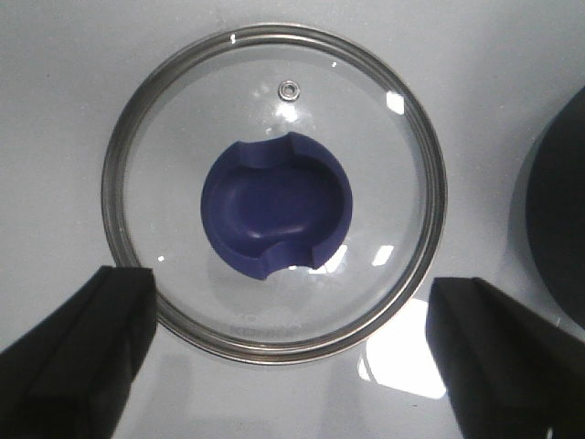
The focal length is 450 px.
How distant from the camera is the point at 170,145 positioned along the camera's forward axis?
23.3cm

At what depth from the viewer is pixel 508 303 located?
8.9 cm

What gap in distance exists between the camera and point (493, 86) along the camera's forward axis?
23.9cm

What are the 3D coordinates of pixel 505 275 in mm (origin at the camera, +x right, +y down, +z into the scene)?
(116, 42, 247)

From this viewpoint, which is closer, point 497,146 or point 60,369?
point 60,369

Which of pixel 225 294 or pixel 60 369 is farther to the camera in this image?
pixel 225 294

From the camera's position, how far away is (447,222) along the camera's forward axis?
0.244 meters

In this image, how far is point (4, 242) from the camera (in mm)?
232

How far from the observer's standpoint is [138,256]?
235 mm

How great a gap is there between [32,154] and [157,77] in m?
0.075

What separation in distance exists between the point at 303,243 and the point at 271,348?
0.081 meters

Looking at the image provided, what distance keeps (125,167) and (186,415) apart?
0.135 metres

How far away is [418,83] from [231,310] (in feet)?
0.512

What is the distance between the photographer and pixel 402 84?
0.768 feet

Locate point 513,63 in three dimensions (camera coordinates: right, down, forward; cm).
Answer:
(11.6, -7.2, 23.9)

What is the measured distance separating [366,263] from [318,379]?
6.8 centimetres

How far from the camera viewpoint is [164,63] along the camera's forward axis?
0.229 meters

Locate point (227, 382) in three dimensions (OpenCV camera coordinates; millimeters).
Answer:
(-35, 98, 241)

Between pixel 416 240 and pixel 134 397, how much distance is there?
0.562ft

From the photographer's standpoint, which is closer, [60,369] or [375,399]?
[60,369]

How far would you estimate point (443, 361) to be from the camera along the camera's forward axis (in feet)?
0.309
